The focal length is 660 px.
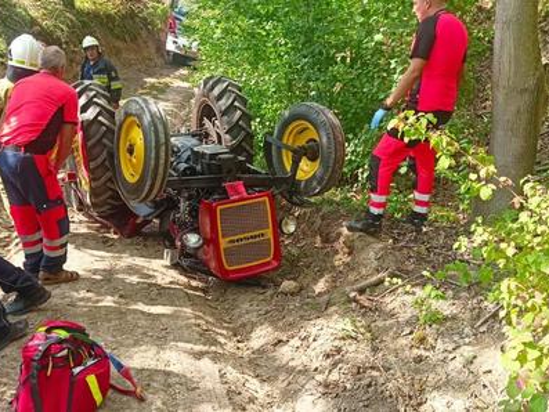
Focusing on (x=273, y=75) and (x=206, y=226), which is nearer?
(x=206, y=226)

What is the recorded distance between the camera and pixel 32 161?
4466 mm

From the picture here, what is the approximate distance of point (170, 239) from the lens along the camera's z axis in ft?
19.4

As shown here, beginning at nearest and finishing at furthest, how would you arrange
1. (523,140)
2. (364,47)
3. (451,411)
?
1. (451,411)
2. (523,140)
3. (364,47)

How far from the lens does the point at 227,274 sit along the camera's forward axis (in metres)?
4.96

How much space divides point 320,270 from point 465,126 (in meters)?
1.98

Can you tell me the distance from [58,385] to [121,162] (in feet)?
7.91

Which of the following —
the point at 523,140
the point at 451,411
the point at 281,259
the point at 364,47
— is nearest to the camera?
the point at 451,411

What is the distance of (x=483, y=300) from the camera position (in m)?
3.93

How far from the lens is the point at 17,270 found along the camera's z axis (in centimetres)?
441

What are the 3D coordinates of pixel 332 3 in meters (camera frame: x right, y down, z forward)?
(0.56, -1.98, 6.47)

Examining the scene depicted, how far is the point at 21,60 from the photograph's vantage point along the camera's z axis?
15.3ft

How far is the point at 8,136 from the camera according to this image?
14.8 ft

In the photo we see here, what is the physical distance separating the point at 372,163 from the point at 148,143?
5.44 feet

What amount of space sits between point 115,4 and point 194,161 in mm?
14957

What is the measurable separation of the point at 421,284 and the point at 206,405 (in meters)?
1.67

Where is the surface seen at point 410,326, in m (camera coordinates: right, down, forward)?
(0.81, 0.72, 3.98)

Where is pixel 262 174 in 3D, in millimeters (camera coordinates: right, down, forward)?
(-105, -257, 5455)

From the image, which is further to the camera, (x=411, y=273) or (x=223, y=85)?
(x=223, y=85)

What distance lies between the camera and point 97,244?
235 inches

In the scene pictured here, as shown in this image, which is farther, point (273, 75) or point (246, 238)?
point (273, 75)

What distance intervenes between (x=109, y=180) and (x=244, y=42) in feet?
8.84

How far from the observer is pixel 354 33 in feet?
20.4
